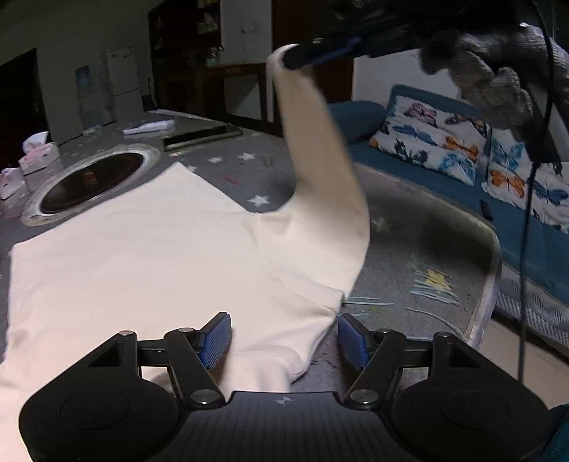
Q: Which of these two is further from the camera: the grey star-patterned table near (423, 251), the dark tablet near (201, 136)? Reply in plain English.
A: Of the pair the grey star-patterned table near (423, 251) and the dark tablet near (201, 136), the one farther out is the dark tablet.
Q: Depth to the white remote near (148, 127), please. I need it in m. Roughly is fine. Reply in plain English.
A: Looking through the camera, the white remote near (148, 127) is about 0.63 m away.
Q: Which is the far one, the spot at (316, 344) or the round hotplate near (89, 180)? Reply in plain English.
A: Given the spot at (316, 344) and the round hotplate near (89, 180), the farther one from the lens is the round hotplate near (89, 180).
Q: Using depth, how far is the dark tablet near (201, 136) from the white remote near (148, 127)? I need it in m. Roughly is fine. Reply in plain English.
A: The distance separating the dark tablet near (201, 136) and the white remote near (148, 127) is roughly 0.24 m.
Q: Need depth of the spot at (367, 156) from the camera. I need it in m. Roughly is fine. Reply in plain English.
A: The spot at (367, 156) is at a depth of 1.26 m.
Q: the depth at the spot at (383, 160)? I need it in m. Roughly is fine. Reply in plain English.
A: In camera coordinates, the spot at (383, 160) has a depth of 1.24 m.
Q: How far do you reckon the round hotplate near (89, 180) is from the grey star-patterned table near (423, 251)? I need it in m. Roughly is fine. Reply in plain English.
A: Going straight from the round hotplate near (89, 180) to the grey star-patterned table near (423, 251) covers 0.55 m.
